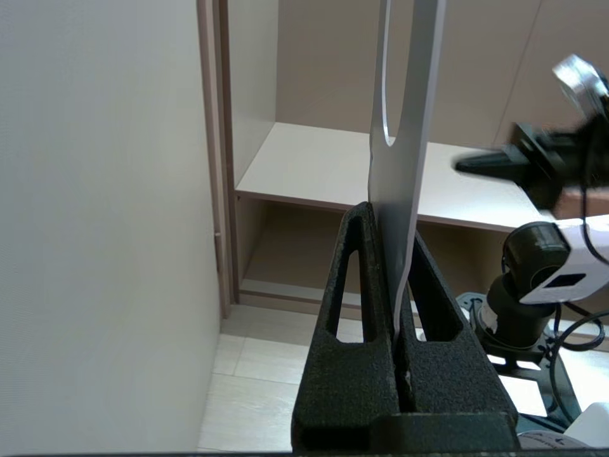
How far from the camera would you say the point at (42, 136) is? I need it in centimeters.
The camera is 35.1 cm from the point at (42, 136).
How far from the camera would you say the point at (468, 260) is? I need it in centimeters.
The camera is 144.5 cm from the point at (468, 260).
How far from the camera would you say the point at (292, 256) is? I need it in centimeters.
The camera is 138.0 cm from the point at (292, 256).
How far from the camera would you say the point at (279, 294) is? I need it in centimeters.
The camera is 125.9 cm from the point at (279, 294).
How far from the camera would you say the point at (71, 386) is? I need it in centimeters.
The camera is 40.3 cm from the point at (71, 386).
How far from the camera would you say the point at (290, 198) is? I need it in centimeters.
The camera is 103.9 cm from the point at (290, 198).
